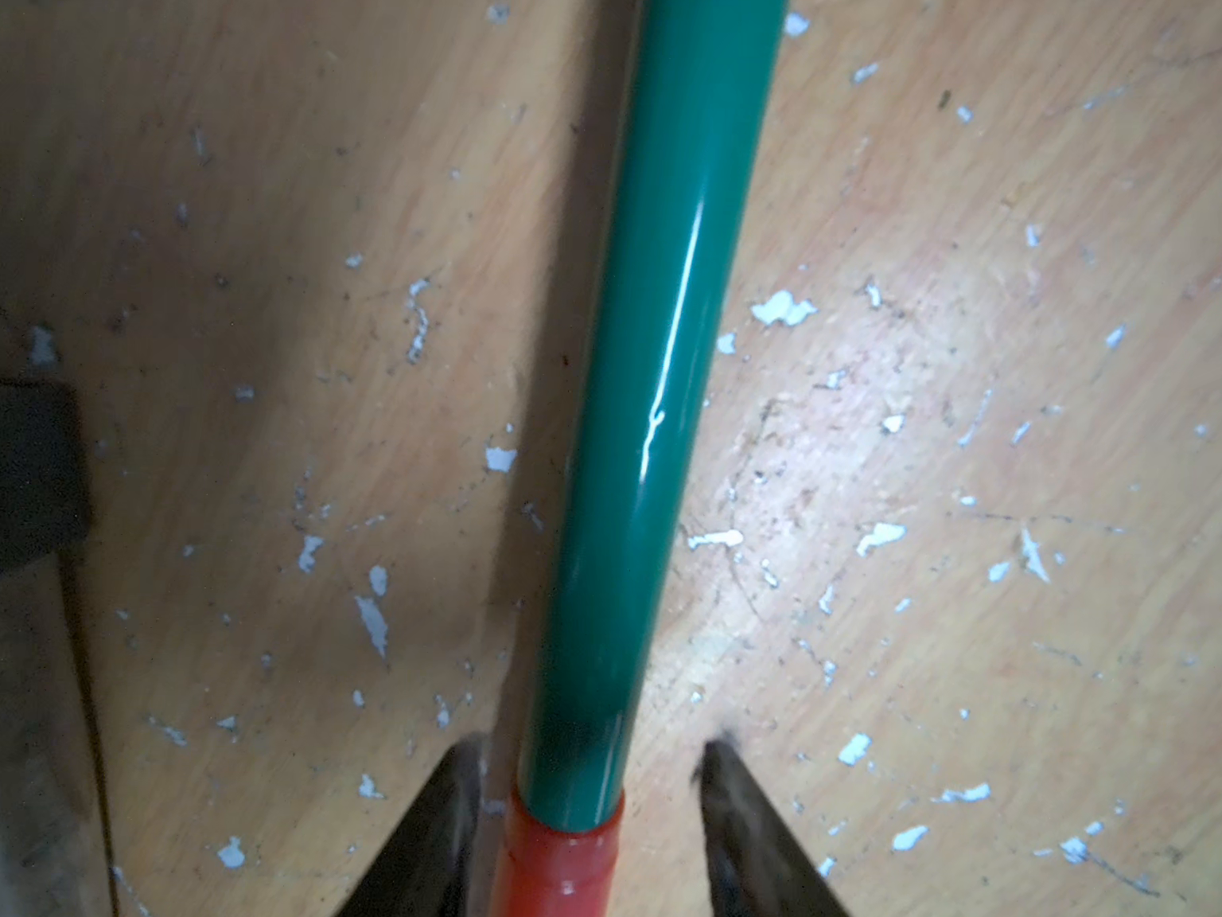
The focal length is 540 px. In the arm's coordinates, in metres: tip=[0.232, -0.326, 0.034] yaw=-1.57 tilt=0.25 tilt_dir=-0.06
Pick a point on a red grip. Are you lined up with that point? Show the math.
Red grip: pixel (578, 865)
Where the gripper would land: (571, 741)
Offset right in the picture ~ 0.001 m
Offset up in the picture ~ -0.027 m
Picture right, in the arm's axes = (cos(yaw), sin(yaw)) = (cos(-1.57), sin(-1.57)) = (0.001, -1.000)
Picture up, in the arm's axes = (-sin(yaw), cos(yaw)) = (1.000, 0.001)
Move = offset right * picture right + offset up * picture up = 0.001 * (0.001, -1.000) + (-0.027) * (1.000, 0.001) = (-0.027, -0.001) m
New position = tip + move = (0.232, -0.326) + (-0.027, -0.001) = (0.205, -0.327) m
Length of the move = sqrt((-0.027)**2 + (-0.001)**2) = 0.027 m
Lined up (within 0.02 m)? 0.027 >= 0.02, so no
